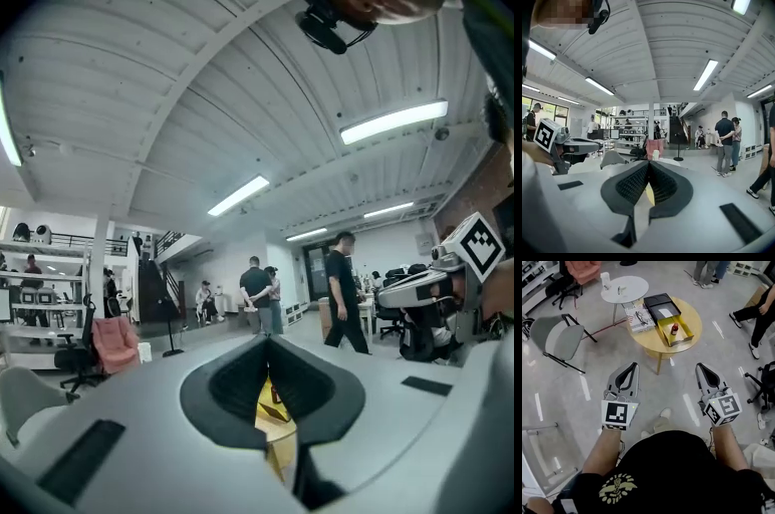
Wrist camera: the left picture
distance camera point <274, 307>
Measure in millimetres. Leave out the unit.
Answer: 2676
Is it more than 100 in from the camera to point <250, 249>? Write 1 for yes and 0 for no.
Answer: 1
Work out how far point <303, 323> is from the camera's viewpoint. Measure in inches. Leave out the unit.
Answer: 155.8
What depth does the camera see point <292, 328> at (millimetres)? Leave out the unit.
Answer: 3683
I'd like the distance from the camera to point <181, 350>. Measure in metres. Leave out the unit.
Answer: 2.655
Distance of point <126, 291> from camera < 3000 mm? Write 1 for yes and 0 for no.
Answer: 0
